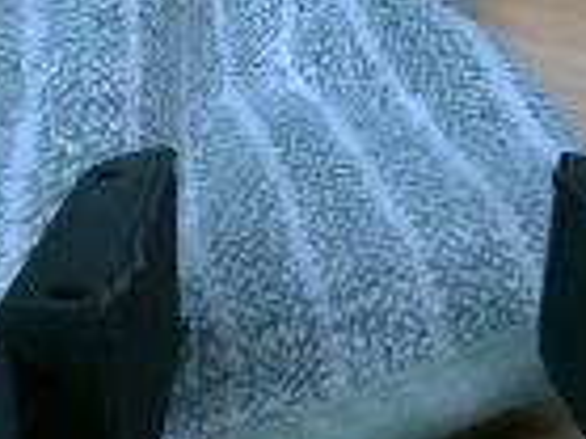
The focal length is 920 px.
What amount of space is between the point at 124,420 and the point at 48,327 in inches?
0.41

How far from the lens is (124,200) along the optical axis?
0.286ft

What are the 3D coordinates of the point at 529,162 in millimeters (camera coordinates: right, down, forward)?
(32, -8, 125)

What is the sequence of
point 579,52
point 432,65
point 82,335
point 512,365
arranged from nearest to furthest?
point 82,335
point 512,365
point 432,65
point 579,52

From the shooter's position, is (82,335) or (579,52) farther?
(579,52)

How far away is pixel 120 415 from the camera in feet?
0.242

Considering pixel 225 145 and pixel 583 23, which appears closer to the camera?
pixel 225 145

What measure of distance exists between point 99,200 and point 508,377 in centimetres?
5.3

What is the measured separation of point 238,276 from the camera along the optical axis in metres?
0.113

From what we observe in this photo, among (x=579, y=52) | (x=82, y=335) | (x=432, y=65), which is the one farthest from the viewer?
(x=579, y=52)

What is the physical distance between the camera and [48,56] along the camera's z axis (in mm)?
120

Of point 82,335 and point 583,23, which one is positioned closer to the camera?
point 82,335

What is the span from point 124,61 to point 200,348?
3.9cm

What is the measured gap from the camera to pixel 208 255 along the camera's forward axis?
4.53 inches

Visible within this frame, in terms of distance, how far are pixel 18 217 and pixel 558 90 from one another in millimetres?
99

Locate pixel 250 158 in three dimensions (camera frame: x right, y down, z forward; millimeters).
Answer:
(-6, -8, 126)

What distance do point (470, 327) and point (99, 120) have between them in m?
0.053

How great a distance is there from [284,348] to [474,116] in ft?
0.150

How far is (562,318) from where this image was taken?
3.63 inches

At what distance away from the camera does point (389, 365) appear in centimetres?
11.0

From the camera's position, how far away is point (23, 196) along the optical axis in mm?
111

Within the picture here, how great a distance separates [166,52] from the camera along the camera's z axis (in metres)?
0.129

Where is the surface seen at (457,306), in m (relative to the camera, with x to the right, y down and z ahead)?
(0.020, 0.010, 0.111)
